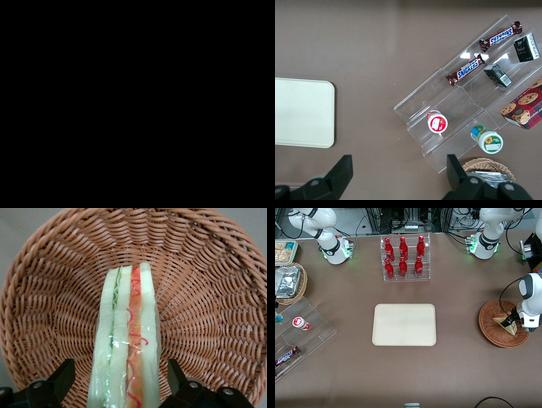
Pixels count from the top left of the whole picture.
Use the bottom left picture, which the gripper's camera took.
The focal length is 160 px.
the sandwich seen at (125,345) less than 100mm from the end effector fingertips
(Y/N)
Y
